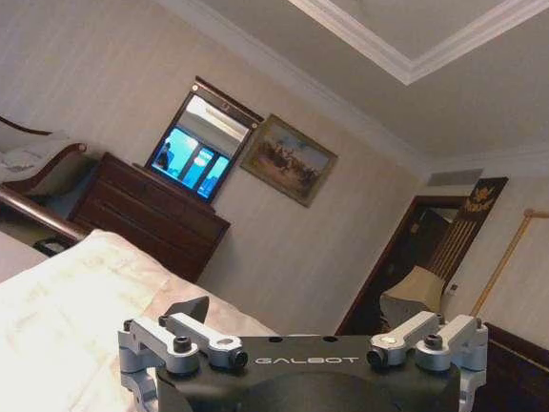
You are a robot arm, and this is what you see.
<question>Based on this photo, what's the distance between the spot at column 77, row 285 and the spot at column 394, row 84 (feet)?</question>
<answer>I'd say 9.2 feet.</answer>
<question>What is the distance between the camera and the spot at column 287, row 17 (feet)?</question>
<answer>Estimated at 9.7 feet.</answer>
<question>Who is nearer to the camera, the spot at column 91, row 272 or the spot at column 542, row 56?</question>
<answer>That would be the spot at column 91, row 272.</answer>
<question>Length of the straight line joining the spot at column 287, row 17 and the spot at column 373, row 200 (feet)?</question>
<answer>About 6.4 feet.</answer>
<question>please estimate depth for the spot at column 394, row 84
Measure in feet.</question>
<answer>Close to 10.0 feet.</answer>
